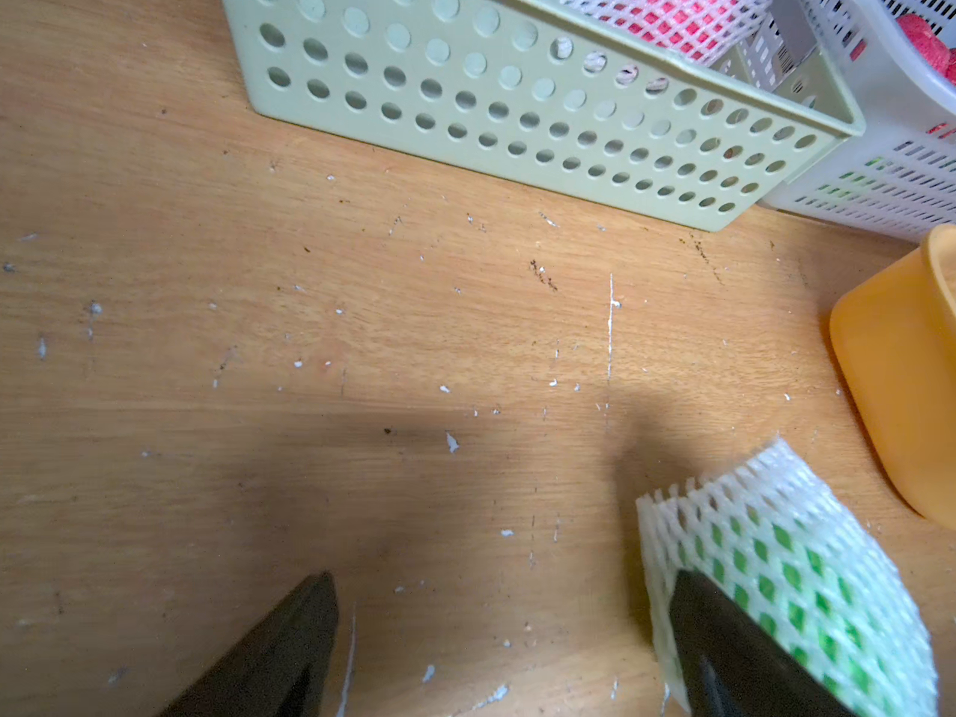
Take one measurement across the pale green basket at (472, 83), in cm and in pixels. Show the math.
Real span ≈ 26.7 cm
Opposite edges: (234, 38), (826, 153)
Apparent span = √((826 − 234)² + (153 − 38)²) = 603 px
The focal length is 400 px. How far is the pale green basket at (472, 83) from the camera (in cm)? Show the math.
Distance from the camera = focal length × real span / apparent span = 400 × 26.7 / 603 = 17.7 cm
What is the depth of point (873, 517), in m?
0.225
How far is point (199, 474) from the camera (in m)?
0.130
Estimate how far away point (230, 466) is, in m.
0.133
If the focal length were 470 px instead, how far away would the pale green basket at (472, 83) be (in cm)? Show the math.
Distance from the camera = focal length × real span / apparent span = 470 × 26.7 / 603 = 20.8 cm
